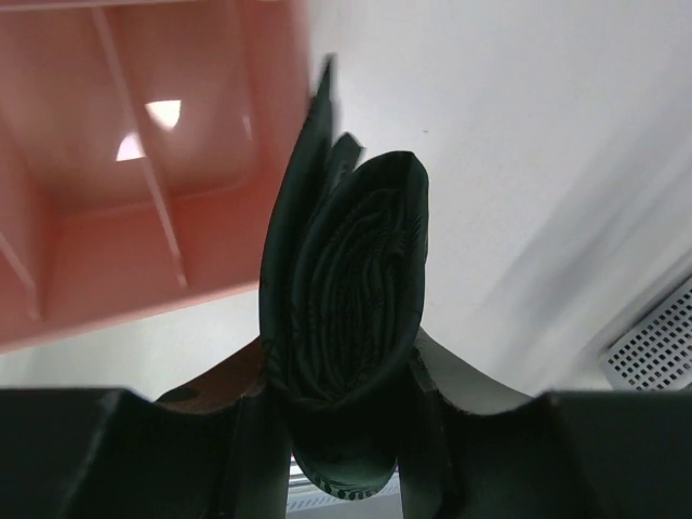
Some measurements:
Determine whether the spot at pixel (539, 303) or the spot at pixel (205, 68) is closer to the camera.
spot at pixel (205, 68)

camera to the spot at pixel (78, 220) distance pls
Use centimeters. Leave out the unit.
22.6

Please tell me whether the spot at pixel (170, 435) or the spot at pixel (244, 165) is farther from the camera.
spot at pixel (244, 165)

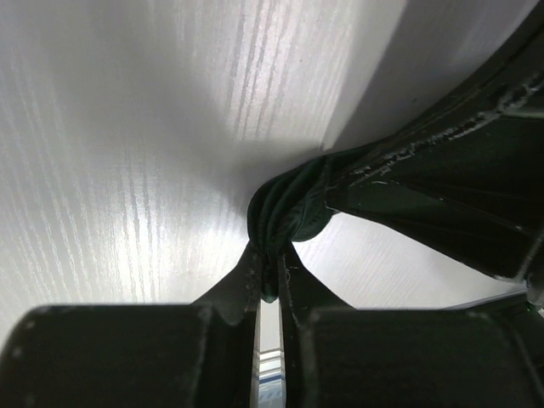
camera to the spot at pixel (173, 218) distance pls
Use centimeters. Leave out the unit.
14.4

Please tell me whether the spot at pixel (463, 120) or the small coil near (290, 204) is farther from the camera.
small coil near (290, 204)

